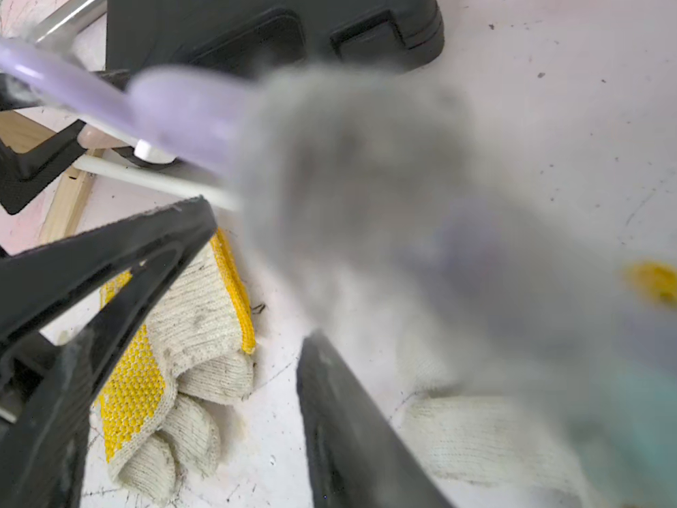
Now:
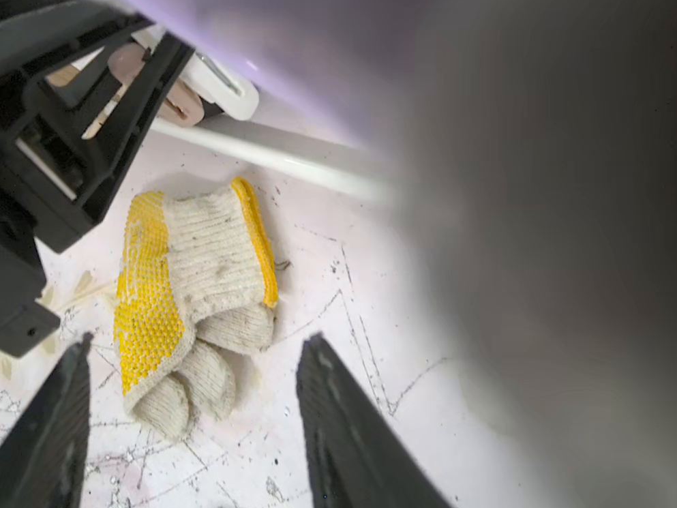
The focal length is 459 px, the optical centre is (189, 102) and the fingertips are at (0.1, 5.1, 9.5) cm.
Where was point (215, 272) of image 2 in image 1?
[192, 323]
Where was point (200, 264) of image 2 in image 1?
[177, 315]
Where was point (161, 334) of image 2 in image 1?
[142, 393]
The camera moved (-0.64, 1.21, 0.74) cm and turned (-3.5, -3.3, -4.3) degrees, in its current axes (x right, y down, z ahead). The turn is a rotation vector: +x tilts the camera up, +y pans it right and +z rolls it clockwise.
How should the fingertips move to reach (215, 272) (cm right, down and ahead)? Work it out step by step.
In image 1: (192, 323)
Lens distortion: small, but non-square pixels can throw off triangulation
Depth ≈ 28.7 cm
Right of the camera ≈ 1.6 cm
Down from the camera ≈ 9.9 cm
Offset = (right, down, depth) - fingertips = (1.6, 9.9, 28.7) - (0.1, 5.1, 9.5) = (1.5, 4.8, 19.2) cm
Between the fingers? no
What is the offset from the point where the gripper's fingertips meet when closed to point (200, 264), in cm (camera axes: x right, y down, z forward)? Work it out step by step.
In image 1: (177, 315)
Lens distortion: small, but non-square pixels can throw off triangulation
Depth ≈ 29.3 cm
Right of the camera ≈ 0.7 cm
Down from the camera ≈ 9.6 cm
Offset = (right, down, depth) - fingertips = (0.7, 9.6, 29.3) - (0.1, 5.1, 9.5) = (0.6, 4.5, 19.8) cm
Between the fingers? no
